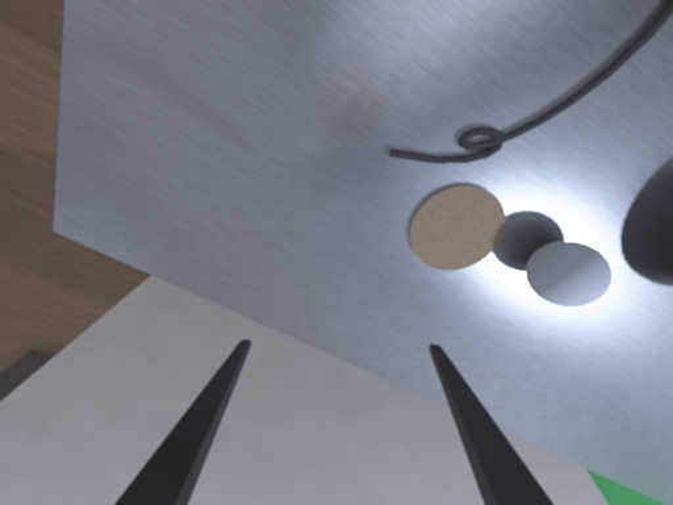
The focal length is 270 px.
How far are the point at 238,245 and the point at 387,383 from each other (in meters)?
0.671

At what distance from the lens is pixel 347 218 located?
0.272 meters

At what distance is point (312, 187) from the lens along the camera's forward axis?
0.849ft

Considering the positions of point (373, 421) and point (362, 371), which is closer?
point (373, 421)

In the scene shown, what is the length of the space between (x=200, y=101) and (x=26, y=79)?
1.306m

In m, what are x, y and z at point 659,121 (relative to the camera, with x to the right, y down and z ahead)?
(0.259, -0.105, 0.217)

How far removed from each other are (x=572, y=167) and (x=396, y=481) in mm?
659

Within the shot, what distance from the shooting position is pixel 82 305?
4.782 ft

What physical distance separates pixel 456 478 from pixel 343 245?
0.726 metres

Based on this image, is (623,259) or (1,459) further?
(1,459)

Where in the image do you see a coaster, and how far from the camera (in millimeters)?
(458, 226), 265 millimeters

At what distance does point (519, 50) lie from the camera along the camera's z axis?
0.201 meters

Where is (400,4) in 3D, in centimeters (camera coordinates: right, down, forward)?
(4.5, -17.6, 19.2)

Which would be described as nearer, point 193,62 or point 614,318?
point 193,62

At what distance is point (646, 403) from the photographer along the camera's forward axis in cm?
37.8

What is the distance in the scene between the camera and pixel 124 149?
25.1cm

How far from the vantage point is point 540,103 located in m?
0.216

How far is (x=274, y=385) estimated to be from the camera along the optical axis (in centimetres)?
59.9

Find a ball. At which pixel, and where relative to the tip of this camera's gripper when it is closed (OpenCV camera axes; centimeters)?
(568, 274), offset (19.4, -3.3, 7.6)
